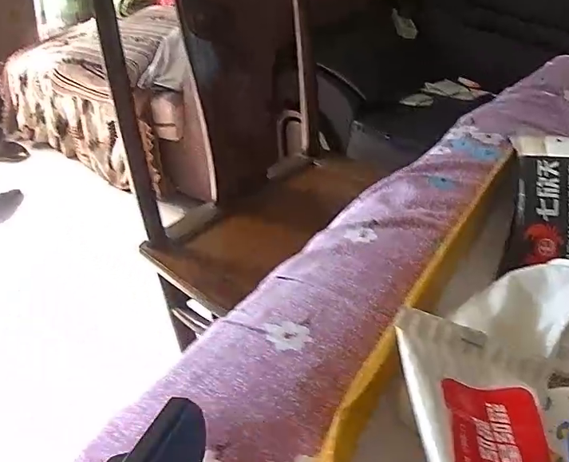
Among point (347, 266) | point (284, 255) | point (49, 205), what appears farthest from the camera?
point (49, 205)

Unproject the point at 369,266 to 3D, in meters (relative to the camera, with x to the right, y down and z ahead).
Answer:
(0.049, 0.020, 0.280)

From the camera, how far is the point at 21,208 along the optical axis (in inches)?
69.49

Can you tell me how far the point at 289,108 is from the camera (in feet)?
4.759

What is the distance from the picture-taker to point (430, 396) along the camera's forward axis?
153 mm

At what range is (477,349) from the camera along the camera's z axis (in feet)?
0.595

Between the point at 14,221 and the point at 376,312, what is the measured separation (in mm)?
1828

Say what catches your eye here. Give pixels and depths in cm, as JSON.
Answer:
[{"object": "wooden chair", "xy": [207, 73], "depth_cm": 72.3}]

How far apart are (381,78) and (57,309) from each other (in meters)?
1.143

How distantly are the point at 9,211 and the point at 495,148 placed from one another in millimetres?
1890

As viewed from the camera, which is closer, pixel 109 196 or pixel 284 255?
pixel 284 255

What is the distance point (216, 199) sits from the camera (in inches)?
32.33

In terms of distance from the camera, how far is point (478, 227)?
28.2 centimetres

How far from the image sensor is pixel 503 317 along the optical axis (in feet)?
0.664

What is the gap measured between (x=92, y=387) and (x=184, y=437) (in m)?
1.144

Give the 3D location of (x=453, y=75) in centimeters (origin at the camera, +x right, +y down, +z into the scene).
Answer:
(54.6, -53.1, 151.8)

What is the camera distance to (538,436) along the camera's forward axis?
5.68 inches

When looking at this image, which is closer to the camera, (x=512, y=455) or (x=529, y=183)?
(x=512, y=455)
